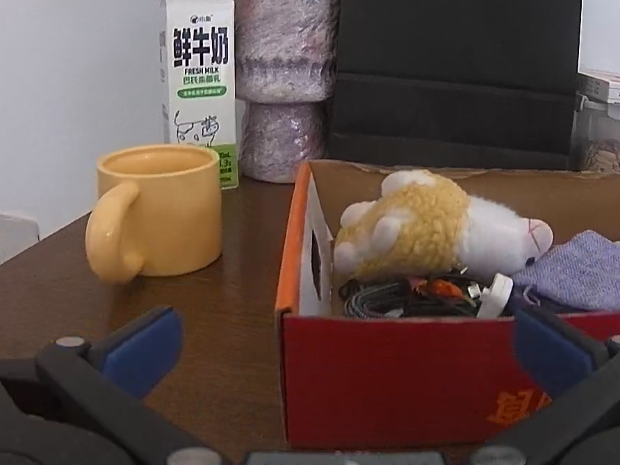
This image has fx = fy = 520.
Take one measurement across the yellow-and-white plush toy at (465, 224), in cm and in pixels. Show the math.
Real span ≈ 13.2 cm
Opposite edges: (340, 225), (546, 224)
Span in the image = √((546 - 340)² + (225 - 224)²) = 206 px
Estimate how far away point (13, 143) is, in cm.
77.8
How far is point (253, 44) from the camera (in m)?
0.53
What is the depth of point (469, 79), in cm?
51.9
